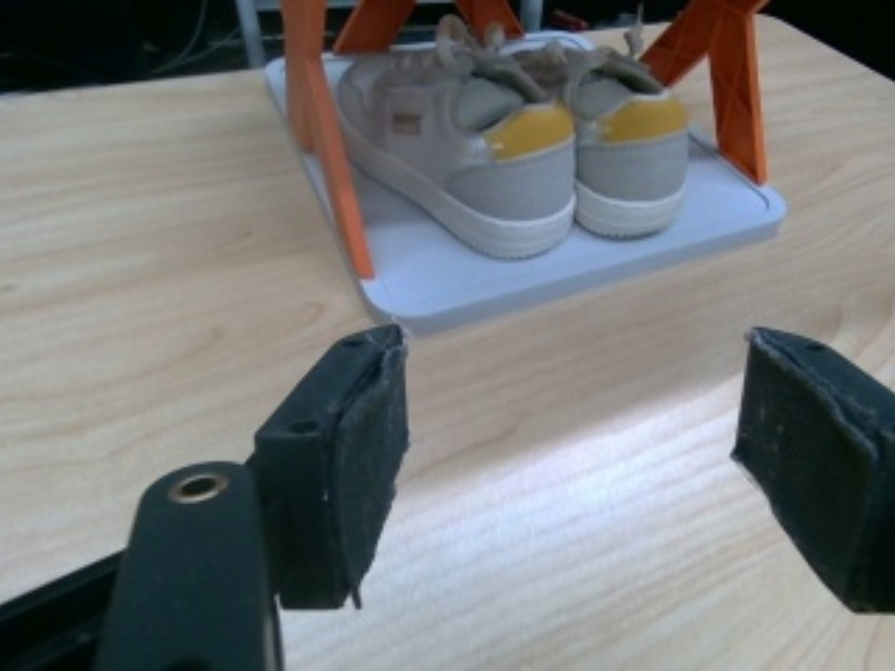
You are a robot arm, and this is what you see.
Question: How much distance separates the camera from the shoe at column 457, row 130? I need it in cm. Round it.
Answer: 26 cm

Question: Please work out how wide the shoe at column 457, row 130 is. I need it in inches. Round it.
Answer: 3 in

